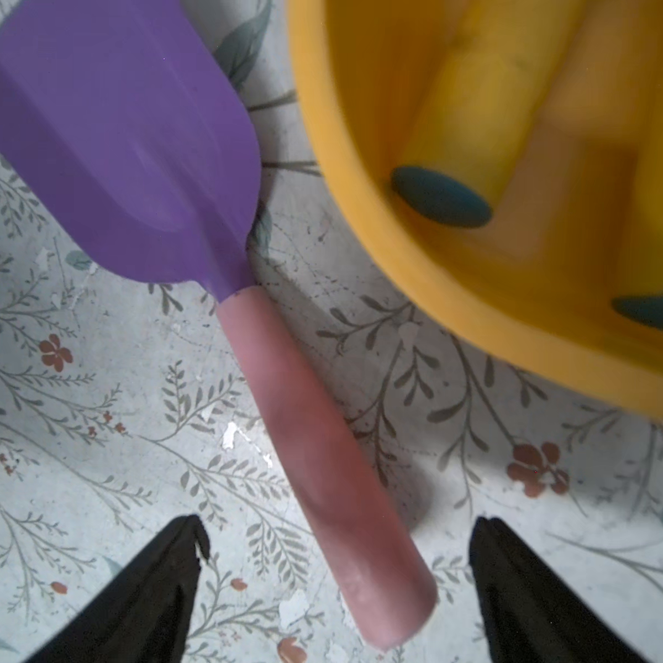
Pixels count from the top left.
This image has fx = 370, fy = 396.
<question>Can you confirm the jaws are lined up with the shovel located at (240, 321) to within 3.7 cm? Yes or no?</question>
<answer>no</answer>
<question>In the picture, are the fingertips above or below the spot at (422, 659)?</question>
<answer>above</answer>
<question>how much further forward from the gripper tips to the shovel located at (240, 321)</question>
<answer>44 mm</answer>
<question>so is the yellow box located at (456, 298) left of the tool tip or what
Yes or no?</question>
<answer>no</answer>
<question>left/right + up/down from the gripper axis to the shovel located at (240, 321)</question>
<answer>left by 33 mm / up by 35 mm</answer>
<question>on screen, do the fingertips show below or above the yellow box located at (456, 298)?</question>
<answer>below</answer>
